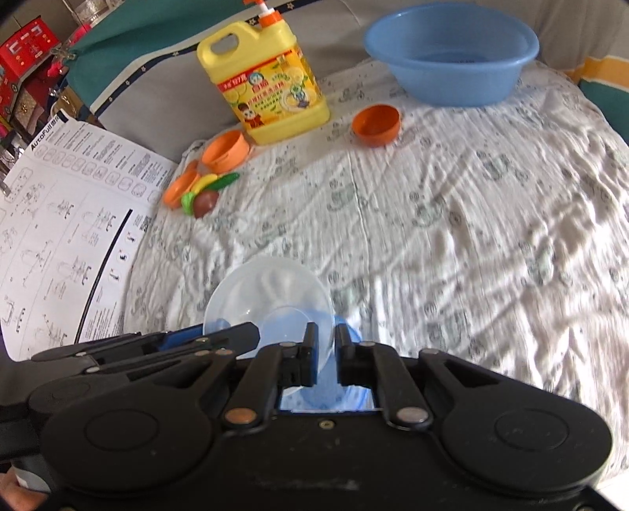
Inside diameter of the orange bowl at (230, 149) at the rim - 88 mm
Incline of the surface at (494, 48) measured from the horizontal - 82 degrees
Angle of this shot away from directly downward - 40 degrees
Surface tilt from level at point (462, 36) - 87 degrees
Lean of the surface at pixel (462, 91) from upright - 22 degrees
